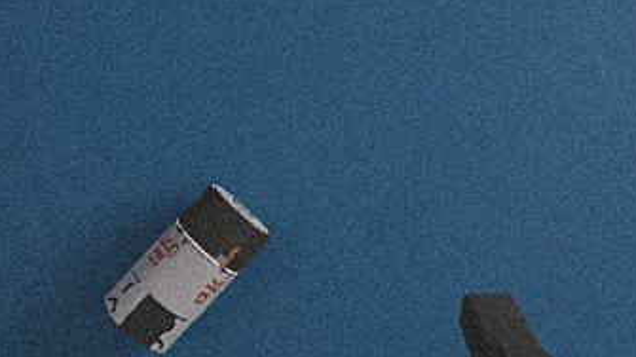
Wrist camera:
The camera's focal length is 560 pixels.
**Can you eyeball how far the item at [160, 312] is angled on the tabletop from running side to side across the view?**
48°

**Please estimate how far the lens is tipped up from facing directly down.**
2°

